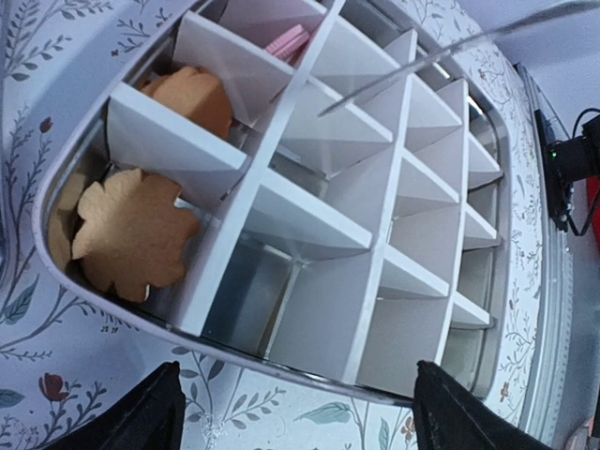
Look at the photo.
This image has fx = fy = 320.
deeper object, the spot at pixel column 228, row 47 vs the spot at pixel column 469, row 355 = spot at pixel column 469, row 355
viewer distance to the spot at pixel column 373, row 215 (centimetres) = 10.7
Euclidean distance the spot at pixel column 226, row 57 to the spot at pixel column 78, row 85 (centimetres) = 7.5
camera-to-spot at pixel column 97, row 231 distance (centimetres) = 9.0
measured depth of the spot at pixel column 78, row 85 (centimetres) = 11.0
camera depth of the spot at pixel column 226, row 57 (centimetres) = 9.7
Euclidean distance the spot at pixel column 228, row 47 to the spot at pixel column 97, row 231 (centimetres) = 7.3
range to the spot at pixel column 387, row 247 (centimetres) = 10.2
